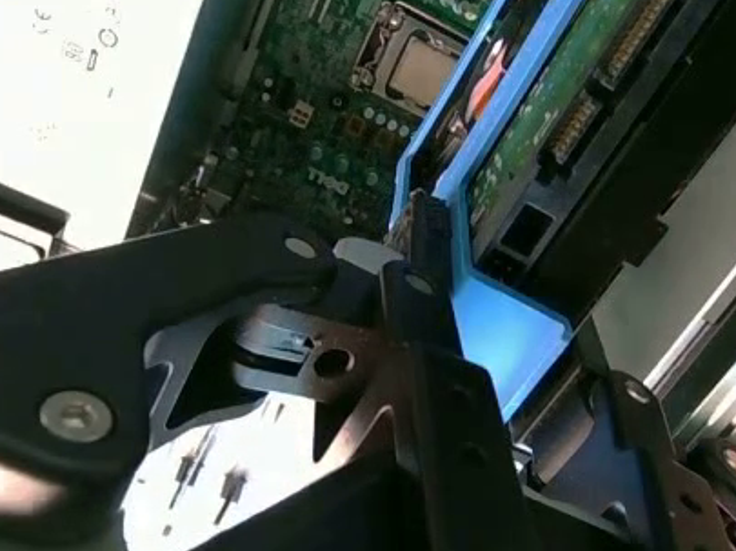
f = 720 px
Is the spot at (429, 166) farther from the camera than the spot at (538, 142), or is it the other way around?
the spot at (429, 166)
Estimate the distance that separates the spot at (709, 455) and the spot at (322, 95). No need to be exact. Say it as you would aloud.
thirty-five centimetres
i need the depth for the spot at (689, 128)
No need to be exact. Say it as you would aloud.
eleven centimetres
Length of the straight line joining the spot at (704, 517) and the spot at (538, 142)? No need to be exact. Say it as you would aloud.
seven centimetres
